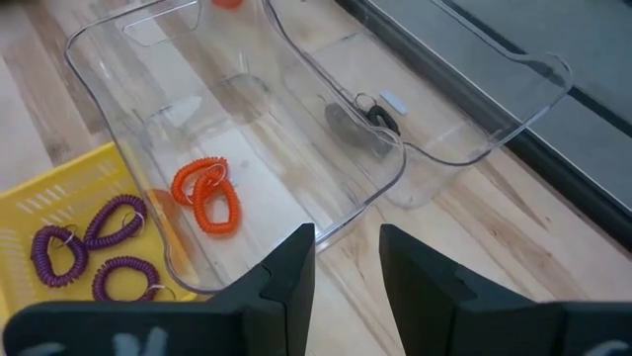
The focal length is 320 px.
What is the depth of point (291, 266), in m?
0.074
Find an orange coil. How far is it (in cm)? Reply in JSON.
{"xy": [204, 163], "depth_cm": 31.6}
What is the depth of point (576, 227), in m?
0.312
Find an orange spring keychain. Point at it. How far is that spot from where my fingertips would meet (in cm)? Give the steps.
Where the fingertips would meet: at (348, 235), depth ≈ 10.9 cm
Orange spring keychain: at (211, 184), depth ≈ 30.7 cm
Ahead = object depth - fingertip depth = 30.7 - 10.9 = 19.8 cm
Right of the fingertips ≈ -11.2 cm
Down from the fingertips ≈ -1.5 cm
Distance = √(ahead² + right² + down²) = √(19.8² + (-11.2)² + (-1.5)²) = 22.8 cm
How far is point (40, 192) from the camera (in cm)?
25.7
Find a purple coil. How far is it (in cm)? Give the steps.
Pixel: (51, 231)
Edges: (35, 235), (77, 277)
Span in the image = √((77 - 35)² + (277 - 235)²) = 59 px
Physical span ≈ 5.1 cm
Distance = focal length · physical span / span in the image = 320 · 5.1 / 59 = 27.7 cm
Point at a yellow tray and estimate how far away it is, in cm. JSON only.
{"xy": [60, 199], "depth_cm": 27.0}
